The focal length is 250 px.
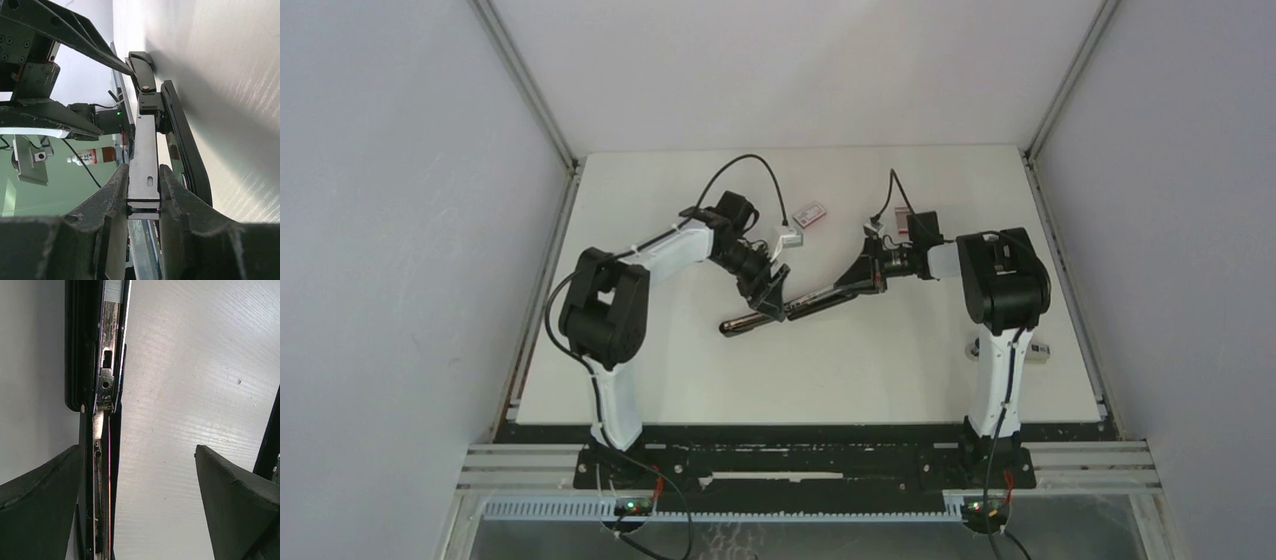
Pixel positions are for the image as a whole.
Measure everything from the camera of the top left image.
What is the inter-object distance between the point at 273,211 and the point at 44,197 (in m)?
2.13

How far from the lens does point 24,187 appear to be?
1968 millimetres

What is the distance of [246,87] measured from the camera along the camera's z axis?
13.1cm

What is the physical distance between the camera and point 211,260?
4.3cm

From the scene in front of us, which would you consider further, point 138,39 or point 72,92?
point 72,92

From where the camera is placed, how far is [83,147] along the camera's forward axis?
4.032 ft

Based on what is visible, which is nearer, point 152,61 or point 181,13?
point 181,13

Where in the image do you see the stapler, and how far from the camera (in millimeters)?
[143,140], 162 millimeters

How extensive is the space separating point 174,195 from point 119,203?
0.069ft

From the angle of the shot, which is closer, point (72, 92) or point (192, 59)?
point (192, 59)

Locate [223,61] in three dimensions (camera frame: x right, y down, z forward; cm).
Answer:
(5.1, -4.8, 15.1)

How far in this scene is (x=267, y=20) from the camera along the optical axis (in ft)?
0.36

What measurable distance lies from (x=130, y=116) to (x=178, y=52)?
1.229 ft

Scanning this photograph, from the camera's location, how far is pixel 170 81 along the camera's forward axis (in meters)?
0.21

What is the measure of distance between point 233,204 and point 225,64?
0.289ft

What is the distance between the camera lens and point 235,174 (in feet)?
0.50

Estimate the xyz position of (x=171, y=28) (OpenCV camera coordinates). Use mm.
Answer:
(30, -105, 235)

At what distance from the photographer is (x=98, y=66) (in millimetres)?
868
